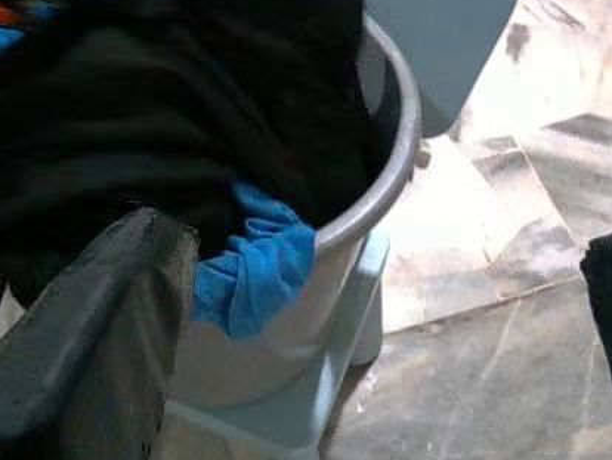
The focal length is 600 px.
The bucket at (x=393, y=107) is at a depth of 17.9 in.
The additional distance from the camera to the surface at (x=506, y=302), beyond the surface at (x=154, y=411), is 34.6 in.
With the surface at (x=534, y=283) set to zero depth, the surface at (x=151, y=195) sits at -26.2 in.
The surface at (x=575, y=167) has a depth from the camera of 44.1 in.
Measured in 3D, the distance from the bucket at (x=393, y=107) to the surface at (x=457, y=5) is 4.5 in.
